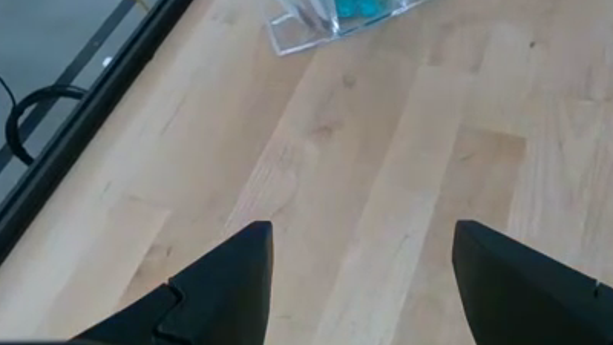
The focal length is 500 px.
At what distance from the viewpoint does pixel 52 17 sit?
6.675ft

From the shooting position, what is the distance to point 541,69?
15.11 inches

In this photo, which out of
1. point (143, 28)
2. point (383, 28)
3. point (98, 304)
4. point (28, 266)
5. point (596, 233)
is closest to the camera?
point (596, 233)

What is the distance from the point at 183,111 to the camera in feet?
1.435

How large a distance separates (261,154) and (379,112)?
3.93 inches

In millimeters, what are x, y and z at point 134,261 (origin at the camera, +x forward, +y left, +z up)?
(371, 127, -65)

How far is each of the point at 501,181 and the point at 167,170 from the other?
25.7cm

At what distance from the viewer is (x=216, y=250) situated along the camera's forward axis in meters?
0.090

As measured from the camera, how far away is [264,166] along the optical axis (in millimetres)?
391

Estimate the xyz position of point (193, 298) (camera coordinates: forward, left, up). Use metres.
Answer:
(0.071, 0.016, -0.018)

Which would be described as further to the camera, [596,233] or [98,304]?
[98,304]

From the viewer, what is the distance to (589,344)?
0.204 ft

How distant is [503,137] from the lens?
14.20 inches

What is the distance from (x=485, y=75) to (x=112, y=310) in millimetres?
331

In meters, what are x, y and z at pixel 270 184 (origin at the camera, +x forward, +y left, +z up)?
(0.381, 0.027, -0.009)

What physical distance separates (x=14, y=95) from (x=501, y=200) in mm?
1927

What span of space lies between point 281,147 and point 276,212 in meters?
0.056

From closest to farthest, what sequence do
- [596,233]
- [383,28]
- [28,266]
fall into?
[596,233] < [28,266] < [383,28]

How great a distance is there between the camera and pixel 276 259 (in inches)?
13.74

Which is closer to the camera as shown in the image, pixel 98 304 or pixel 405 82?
pixel 98 304

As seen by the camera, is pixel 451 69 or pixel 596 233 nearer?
pixel 596 233

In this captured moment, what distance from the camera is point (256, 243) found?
0.306 ft

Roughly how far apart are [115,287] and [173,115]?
0.153 metres
